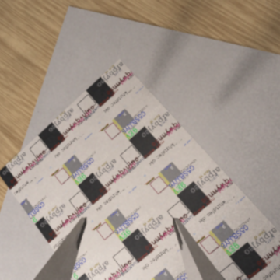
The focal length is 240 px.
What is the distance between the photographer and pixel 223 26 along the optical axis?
27.2cm

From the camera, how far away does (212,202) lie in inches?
10.20

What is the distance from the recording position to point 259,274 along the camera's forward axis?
0.249 m

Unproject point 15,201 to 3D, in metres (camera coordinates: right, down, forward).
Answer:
(-0.156, 0.076, 0.289)

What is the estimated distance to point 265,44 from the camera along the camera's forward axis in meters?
0.265

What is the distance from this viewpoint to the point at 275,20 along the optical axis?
26.6cm

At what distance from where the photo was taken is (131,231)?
26.8cm

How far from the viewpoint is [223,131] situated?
26.3cm

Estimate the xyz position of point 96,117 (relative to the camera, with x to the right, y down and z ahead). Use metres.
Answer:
(-0.052, -0.027, 0.282)

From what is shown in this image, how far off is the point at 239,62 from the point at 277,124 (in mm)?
78

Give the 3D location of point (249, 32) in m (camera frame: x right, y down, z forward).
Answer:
(0.121, -0.119, 0.268)

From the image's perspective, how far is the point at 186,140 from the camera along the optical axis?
26.7 cm

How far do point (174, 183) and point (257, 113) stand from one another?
0.117 metres

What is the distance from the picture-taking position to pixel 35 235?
283mm
